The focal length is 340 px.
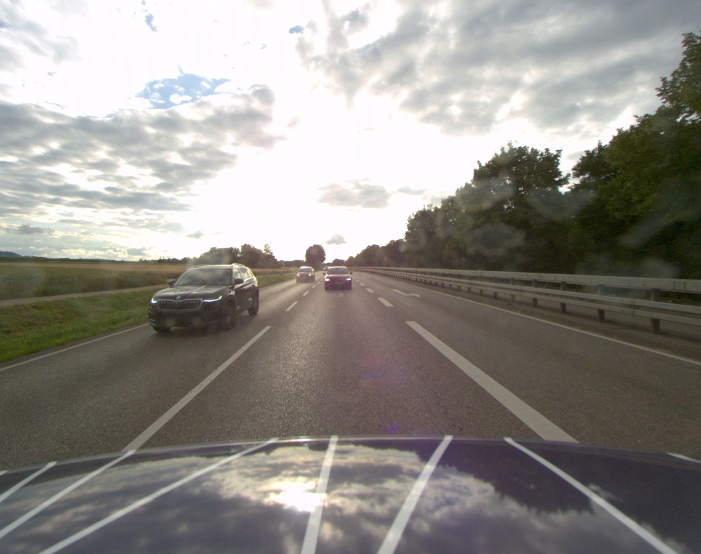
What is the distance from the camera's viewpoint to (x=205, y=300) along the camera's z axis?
765 centimetres

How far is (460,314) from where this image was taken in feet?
36.2

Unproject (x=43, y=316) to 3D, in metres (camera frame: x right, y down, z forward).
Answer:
(-10.22, 1.33, 10.80)

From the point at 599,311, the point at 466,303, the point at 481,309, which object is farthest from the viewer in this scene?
the point at 466,303

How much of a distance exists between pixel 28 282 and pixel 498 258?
4122 centimetres

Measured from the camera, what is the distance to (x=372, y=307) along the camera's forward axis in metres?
13.0

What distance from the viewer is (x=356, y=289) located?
2163 cm

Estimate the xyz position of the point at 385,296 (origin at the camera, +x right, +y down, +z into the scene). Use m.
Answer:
(1.68, 0.97, 16.77)

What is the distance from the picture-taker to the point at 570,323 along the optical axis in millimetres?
8366

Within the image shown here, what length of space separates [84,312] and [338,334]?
10.9 metres

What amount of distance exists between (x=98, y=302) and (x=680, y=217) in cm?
2607

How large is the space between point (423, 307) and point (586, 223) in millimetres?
17669

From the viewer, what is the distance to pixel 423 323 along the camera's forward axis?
933 cm

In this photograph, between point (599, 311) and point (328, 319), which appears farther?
point (328, 319)

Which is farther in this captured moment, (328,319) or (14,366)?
(328,319)

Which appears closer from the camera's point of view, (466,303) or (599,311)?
(599,311)

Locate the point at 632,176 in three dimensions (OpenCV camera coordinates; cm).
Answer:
(1309, -469, 1620)

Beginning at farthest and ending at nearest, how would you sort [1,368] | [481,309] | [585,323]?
[481,309] → [585,323] → [1,368]

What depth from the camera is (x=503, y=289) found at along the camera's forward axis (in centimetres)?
1188

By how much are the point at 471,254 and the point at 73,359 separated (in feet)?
164

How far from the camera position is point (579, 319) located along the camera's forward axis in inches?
371

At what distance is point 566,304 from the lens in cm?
885

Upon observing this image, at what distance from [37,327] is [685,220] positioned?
85.3 ft
